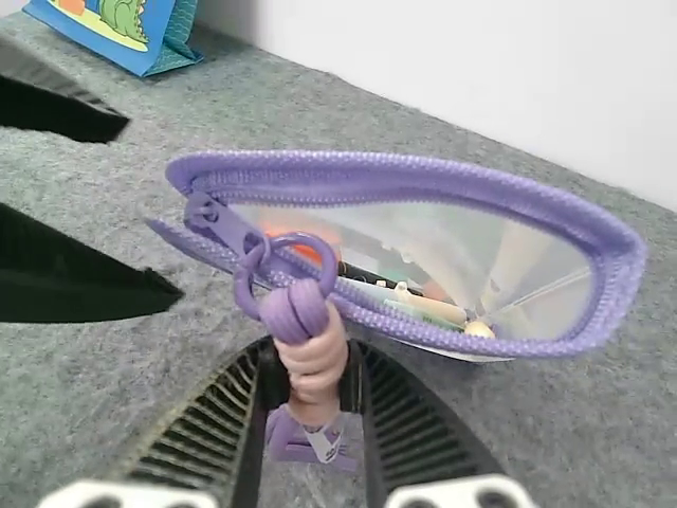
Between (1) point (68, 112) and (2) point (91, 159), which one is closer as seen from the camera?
(1) point (68, 112)

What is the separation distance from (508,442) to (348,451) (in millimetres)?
91

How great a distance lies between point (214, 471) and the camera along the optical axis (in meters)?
0.080

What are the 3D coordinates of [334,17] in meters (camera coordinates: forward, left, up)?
(0.506, 0.014, 0.251)

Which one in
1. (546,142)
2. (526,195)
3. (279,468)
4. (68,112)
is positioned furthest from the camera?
(546,142)

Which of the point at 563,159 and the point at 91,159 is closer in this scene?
the point at 91,159

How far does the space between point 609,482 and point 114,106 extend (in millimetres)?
491

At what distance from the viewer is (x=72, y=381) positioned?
0.265 meters

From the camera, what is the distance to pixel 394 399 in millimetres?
103

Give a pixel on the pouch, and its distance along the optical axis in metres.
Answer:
[403,177], 0.111 metres

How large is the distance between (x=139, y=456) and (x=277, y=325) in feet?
0.122

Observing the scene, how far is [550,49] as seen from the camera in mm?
422

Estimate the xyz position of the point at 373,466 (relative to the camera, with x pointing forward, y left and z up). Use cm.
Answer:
(8.4, -0.4, -3.7)

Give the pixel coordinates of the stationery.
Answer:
[422,310]

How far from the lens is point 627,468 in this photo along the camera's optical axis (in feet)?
0.868

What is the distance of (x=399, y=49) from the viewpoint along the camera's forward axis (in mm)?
490

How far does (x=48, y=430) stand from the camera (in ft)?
0.807

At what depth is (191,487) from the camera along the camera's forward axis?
0.249ft

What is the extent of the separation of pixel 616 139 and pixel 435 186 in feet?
1.315
